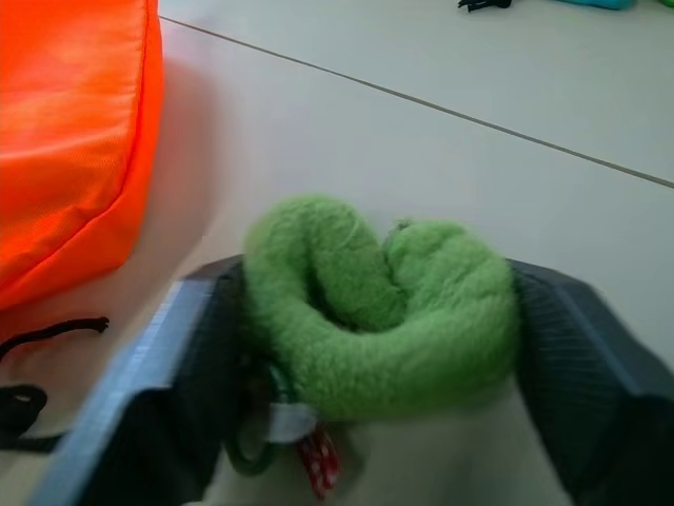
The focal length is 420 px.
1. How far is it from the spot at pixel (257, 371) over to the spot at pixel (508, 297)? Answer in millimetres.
52
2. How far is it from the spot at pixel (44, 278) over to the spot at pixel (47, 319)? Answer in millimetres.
17
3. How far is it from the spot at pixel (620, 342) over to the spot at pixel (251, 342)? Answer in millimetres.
64
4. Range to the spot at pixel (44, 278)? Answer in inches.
3.9
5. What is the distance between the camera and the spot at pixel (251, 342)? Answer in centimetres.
8.4
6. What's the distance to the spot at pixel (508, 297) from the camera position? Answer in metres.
0.081
